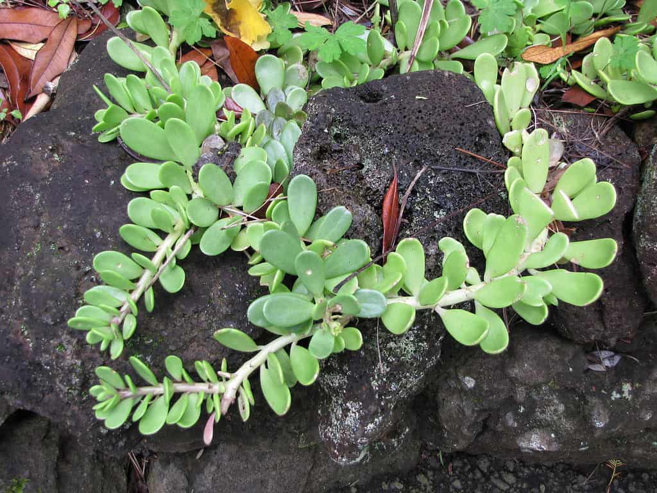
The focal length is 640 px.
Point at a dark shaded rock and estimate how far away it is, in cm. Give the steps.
Position in the image: (431, 216)
Edges: (355, 460), (418, 74)
Span in the image = √((418 − 355)² + (460 − 74)²) = 391 px
Actual span ≈ 27.0 cm
Depth = focal length × actual span ÷ span in the image = 640 × 27.0 ÷ 391 = 44.2 cm
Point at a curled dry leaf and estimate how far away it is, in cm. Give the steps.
Position in the image: (564, 51)
Edges: (522, 58), (620, 29)
Span in the image = √((620 − 522)² + (58 − 29)²) = 102 px
Actual span ≈ 8.2 cm
Depth = focal length × actual span ÷ span in the image = 640 × 8.2 ÷ 102 = 51.5 cm
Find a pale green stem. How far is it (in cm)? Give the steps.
Position in the image: (149, 275)
Edges: (115, 323), (184, 223)
Span in the image = √((184 − 115)² + (323 − 223)²) = 121 px
Actual span ≈ 7.8 cm
Depth = focal length × actual span ÷ span in the image = 640 × 7.8 ÷ 121 = 41.3 cm
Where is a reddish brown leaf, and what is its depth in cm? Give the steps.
Position in the image: (390, 214)
Edges: (384, 261), (394, 165)
Span in the image = √((394 − 384)² + (261 − 165)²) = 97 px
Actual span ≈ 6.4 cm
Depth = focal length × actual span ÷ span in the image = 640 × 6.4 ÷ 97 = 42.2 cm
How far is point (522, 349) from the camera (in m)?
0.49
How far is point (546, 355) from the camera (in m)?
0.49
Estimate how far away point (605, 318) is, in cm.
45.9
